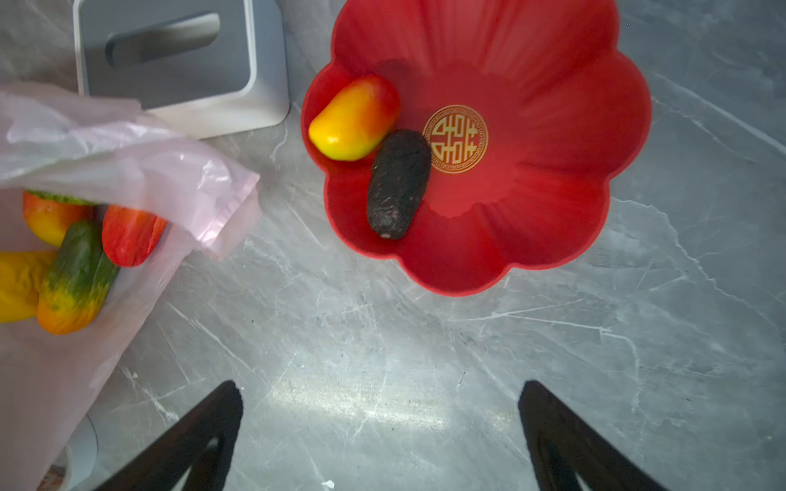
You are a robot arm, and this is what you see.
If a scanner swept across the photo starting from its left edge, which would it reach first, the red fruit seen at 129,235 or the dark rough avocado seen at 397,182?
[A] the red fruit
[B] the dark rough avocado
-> [A]
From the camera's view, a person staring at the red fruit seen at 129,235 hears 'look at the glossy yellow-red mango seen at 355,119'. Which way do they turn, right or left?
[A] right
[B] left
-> [A]
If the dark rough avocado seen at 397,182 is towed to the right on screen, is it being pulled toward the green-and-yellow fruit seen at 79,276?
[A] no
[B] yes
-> [A]
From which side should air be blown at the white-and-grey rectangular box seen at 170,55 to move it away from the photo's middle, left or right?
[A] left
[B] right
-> [B]
